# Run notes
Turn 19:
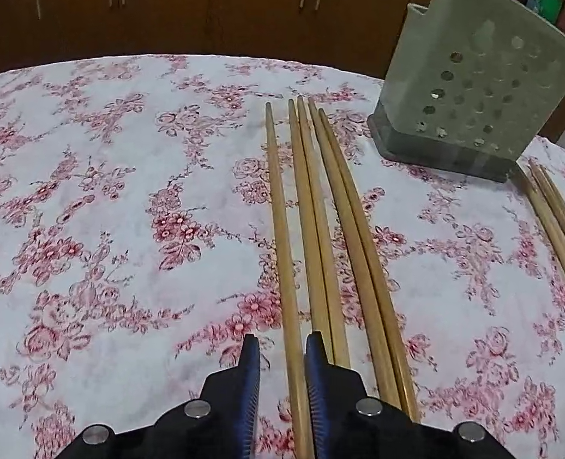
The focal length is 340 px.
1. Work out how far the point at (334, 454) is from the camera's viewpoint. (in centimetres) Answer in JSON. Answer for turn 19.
{"answer_cm": 6.5}
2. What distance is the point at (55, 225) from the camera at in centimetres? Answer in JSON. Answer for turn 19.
{"answer_cm": 15.0}
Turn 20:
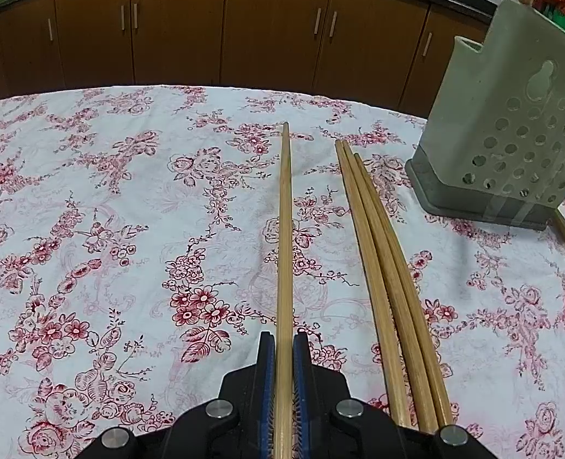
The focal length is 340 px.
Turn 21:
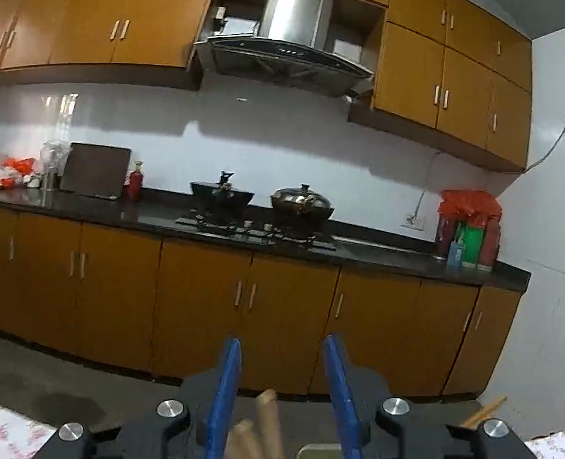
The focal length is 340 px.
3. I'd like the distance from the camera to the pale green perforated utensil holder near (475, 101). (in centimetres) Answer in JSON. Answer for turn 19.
{"answer_cm": 18.7}
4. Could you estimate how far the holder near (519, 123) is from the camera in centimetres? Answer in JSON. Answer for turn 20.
{"answer_cm": 14.8}
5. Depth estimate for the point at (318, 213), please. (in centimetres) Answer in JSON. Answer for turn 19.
{"answer_cm": 17.8}
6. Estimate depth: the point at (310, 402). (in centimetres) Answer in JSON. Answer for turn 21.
{"answer_cm": 150.1}
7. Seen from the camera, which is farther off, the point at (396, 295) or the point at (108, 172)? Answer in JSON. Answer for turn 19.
{"answer": "point at (108, 172)"}
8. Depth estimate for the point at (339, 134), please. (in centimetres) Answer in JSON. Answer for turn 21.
{"answer_cm": 189.3}
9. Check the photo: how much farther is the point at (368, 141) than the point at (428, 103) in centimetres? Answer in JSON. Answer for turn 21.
{"answer_cm": 36.4}
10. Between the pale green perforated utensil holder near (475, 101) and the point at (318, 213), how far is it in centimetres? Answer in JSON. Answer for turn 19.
{"answer_cm": 13.5}
